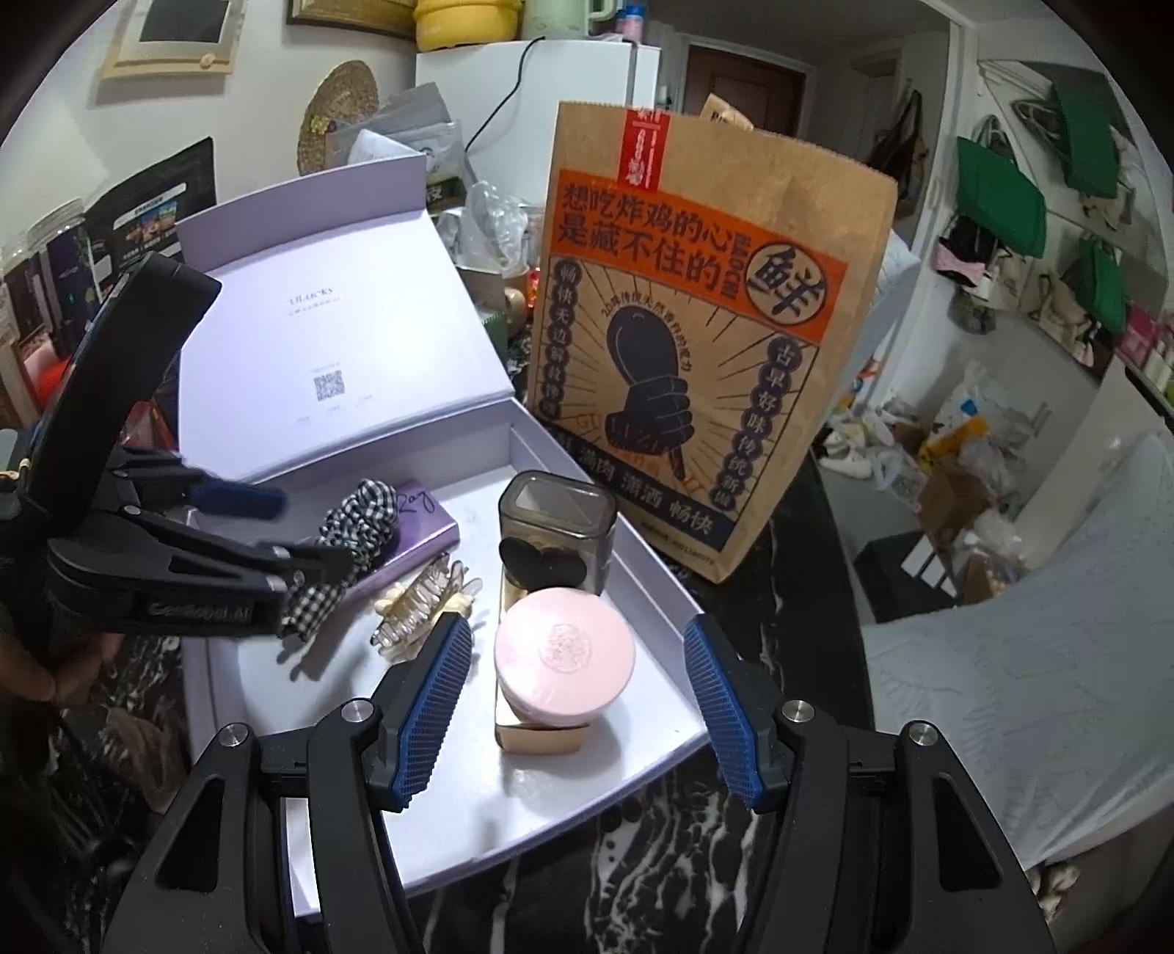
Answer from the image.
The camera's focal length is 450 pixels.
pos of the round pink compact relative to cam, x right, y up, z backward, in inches (-0.2, -2.0, -5.9)
